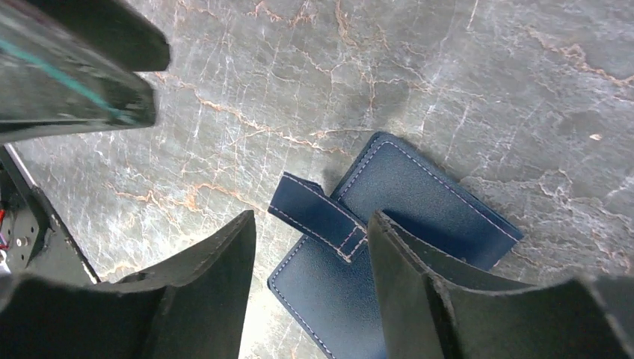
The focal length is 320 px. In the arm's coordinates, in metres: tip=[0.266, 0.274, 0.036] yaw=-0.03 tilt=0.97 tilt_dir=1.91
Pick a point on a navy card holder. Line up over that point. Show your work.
Navy card holder: at (392, 182)
Spot straight below the gripper: (315, 216)
Offset right in the picture ~ 0.033 m
Offset up in the picture ~ 0.015 m
Picture right, in the arm's axes = (cos(yaw), sin(yaw)) = (cos(-0.03), sin(-0.03)) = (1.000, -0.030)
Picture up, in the arm's axes = (-sin(yaw), cos(yaw)) = (0.030, 1.000)
Move = offset right * picture right + offset up * picture up = 0.033 * (1.000, -0.030) + 0.015 * (0.030, 1.000) = (0.033, 0.014) m
Goal = tip + move = (0.266, 0.274) + (0.033, 0.014) = (0.299, 0.288) m
Distance to move = sqrt(0.033**2 + 0.014**2) = 0.036 m
Lined up already (within 0.02 m)? 0.036 >= 0.02, so no
